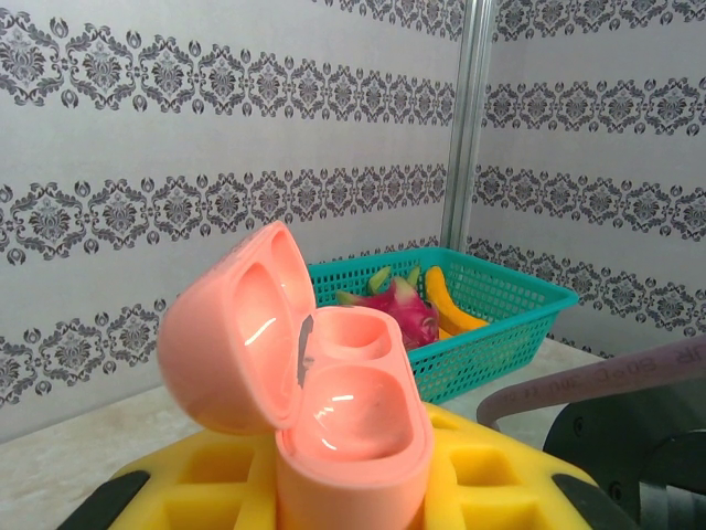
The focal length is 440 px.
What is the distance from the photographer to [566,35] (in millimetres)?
637

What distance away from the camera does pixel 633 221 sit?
2.036 feet

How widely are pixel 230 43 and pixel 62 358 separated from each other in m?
0.367

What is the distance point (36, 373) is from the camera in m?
0.412

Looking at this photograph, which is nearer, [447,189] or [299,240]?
[299,240]

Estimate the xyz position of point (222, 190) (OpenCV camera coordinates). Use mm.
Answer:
(-143, -90, 501)

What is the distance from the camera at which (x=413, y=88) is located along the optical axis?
0.677 metres

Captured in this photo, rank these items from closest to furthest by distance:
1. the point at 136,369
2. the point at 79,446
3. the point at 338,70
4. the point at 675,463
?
the point at 675,463 → the point at 79,446 → the point at 136,369 → the point at 338,70

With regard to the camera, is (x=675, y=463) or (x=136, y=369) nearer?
(x=675, y=463)

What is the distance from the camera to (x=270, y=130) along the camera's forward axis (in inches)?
20.66

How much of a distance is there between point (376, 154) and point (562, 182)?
298 mm

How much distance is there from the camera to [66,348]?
42.6cm

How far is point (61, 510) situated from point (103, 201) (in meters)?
0.268

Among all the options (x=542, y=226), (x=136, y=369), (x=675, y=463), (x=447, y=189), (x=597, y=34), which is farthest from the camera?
(x=447, y=189)

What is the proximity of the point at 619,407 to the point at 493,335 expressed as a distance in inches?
13.88

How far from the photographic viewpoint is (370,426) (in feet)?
0.214

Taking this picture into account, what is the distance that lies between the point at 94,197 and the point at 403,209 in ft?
1.541

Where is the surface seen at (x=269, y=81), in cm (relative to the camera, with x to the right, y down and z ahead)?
(-8.9, -22.0, 50.7)

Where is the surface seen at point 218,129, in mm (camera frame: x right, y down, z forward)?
(-140, -154, 480)

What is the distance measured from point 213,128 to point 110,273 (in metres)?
0.187

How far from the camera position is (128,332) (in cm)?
46.5

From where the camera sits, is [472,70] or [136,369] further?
[472,70]

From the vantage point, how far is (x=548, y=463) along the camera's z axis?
0.065 meters
